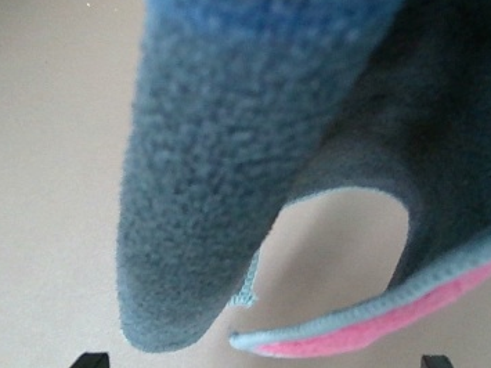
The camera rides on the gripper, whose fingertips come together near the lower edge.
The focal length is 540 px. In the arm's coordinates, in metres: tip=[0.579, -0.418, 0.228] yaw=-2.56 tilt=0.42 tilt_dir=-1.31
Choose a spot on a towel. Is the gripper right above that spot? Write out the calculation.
Towel: pixel (468, 22)
Spot straight below the gripper: (243, 349)
Error right in the picture ≈ 0.040 m
Error up in the picture ≈ 0.077 m
Picture right, in the arm's axes = (cos(yaw), sin(yaw)) = (cos(-2.56), sin(-2.56)) = (-0.836, -0.549)
Picture up, in the arm's axes = (-sin(yaw), cos(yaw)) = (0.549, -0.836)
Move = error right · picture right + error up · picture up = 0.040 · (-0.836, -0.549) + 0.077 · (0.549, -0.836) = (0.009, -0.086) m
Goal = tip + move = (0.579, -0.418) + (0.009, -0.086) = (0.588, -0.504) m
Distance to move = √(0.009² + (-0.086)²) = 0.086 m
Lined up (within 0.02 m)? 0.086 ≥ 0.02, so no
